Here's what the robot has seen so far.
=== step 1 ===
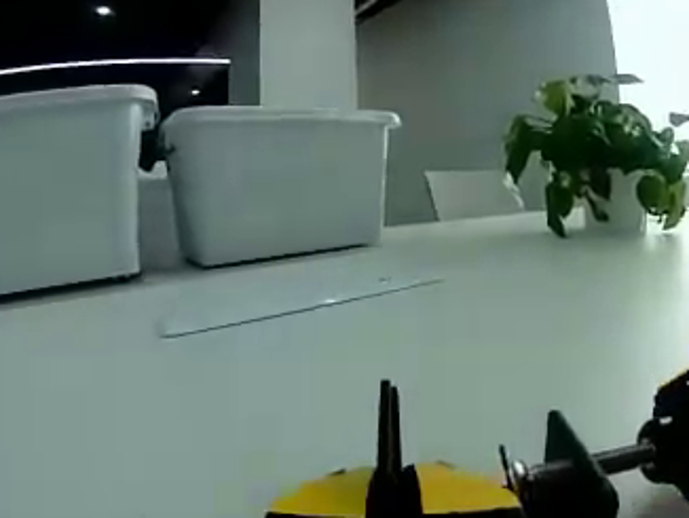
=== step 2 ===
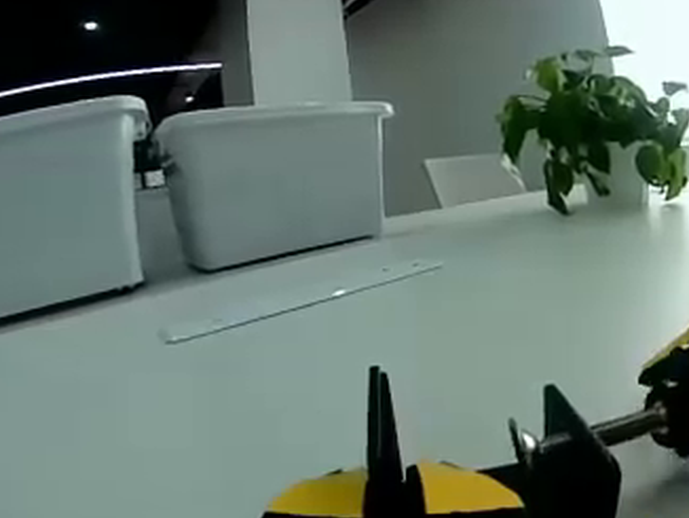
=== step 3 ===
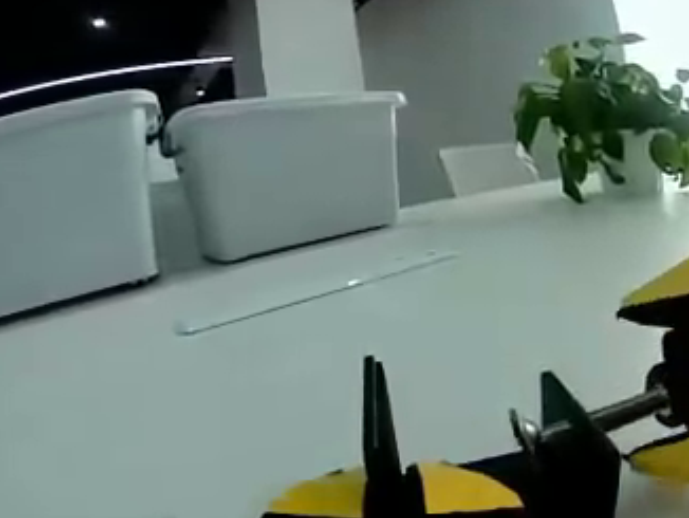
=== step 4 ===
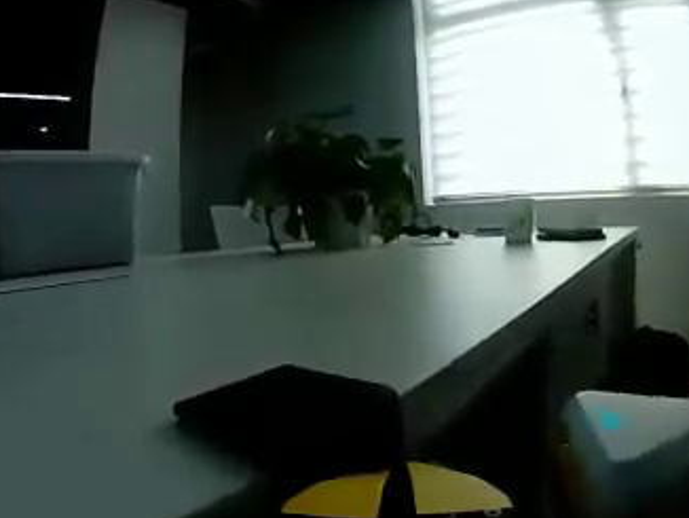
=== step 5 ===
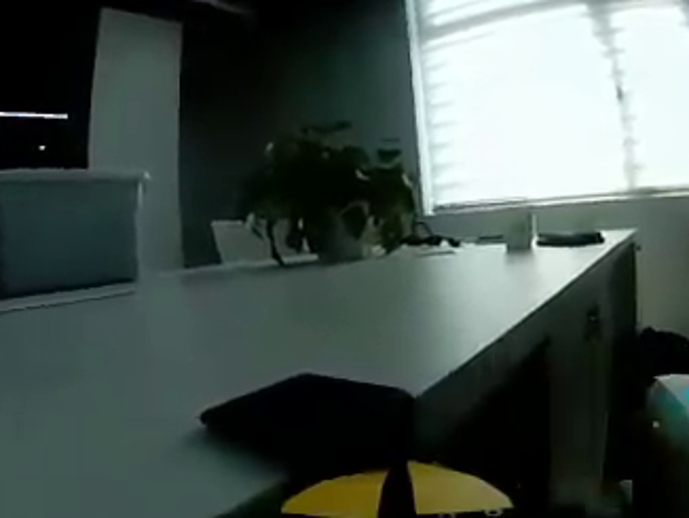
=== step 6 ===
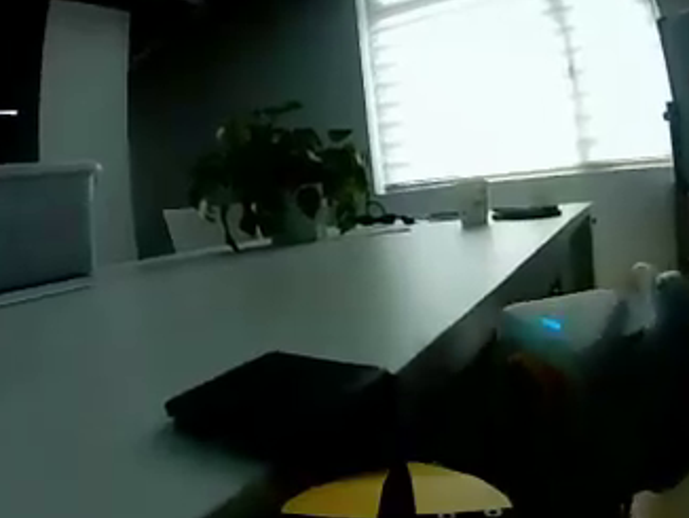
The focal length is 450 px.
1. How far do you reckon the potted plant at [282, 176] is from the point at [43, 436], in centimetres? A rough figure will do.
about 88 centimeters
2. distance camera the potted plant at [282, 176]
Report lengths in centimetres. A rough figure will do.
about 96 centimeters
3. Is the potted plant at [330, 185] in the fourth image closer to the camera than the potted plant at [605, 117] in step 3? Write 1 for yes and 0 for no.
0
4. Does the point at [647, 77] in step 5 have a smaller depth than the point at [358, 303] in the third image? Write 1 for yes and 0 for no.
0
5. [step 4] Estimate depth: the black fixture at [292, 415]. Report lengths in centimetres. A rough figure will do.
about 11 centimeters
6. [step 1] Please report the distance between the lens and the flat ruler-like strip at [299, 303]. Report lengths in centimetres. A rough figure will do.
about 43 centimeters
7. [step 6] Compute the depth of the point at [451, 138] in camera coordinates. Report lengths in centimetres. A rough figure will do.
about 242 centimeters
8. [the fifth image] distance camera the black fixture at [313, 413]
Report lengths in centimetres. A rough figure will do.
about 13 centimeters
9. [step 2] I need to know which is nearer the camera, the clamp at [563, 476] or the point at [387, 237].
the clamp at [563, 476]
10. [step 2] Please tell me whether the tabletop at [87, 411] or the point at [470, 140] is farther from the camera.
the point at [470, 140]
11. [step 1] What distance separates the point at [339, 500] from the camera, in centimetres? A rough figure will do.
about 9 centimeters
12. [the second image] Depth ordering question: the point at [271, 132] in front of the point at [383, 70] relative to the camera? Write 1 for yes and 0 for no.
1
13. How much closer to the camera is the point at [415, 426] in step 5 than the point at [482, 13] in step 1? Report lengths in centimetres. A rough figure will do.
270 centimeters
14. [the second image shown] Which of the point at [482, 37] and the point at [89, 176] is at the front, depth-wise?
the point at [89, 176]
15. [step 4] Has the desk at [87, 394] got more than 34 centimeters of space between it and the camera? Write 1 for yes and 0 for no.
0
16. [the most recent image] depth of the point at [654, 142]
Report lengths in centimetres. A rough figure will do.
about 178 centimeters
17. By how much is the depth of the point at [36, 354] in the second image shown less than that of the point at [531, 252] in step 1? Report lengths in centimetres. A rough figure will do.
28 centimeters
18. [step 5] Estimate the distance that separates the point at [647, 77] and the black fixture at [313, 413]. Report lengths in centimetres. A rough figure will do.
about 245 centimeters
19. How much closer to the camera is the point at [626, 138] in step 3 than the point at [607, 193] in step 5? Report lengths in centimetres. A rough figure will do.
131 centimeters
